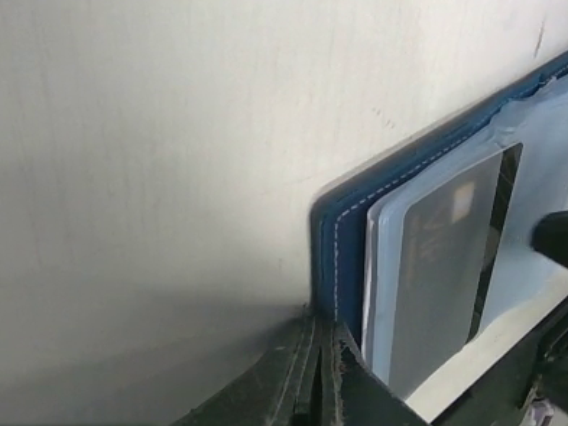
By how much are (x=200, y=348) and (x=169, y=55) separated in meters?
0.063

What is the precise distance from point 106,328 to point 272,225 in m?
0.040

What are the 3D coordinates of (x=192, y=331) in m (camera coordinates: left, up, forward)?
(0.019, -0.025, 0.119)

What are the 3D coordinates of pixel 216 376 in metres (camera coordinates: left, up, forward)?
(0.016, -0.038, 0.131)

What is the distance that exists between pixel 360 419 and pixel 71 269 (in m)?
0.051

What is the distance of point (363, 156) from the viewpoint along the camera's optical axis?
13.5cm

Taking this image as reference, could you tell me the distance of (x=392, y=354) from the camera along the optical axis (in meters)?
0.168

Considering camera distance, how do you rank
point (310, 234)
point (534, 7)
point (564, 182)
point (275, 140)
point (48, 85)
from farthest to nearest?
point (564, 182), point (534, 7), point (310, 234), point (275, 140), point (48, 85)

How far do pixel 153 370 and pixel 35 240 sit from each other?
4.1cm

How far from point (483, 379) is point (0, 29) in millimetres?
303

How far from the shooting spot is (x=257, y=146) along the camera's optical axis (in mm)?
110

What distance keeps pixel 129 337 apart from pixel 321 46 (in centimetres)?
6.6

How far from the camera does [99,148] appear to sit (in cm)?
8.8

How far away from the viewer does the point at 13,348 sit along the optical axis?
9.1cm

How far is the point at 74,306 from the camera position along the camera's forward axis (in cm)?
9.6

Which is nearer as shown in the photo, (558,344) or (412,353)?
(412,353)

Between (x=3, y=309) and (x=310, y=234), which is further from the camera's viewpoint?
(x=310, y=234)

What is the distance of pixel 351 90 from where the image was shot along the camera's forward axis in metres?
0.123

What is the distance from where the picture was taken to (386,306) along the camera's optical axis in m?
0.153

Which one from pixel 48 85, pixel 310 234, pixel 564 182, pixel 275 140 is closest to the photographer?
pixel 48 85

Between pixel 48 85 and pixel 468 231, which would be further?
pixel 468 231

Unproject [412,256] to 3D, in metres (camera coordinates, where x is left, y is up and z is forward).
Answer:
(-0.035, -0.012, 0.150)

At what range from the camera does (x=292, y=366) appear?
4.11 inches
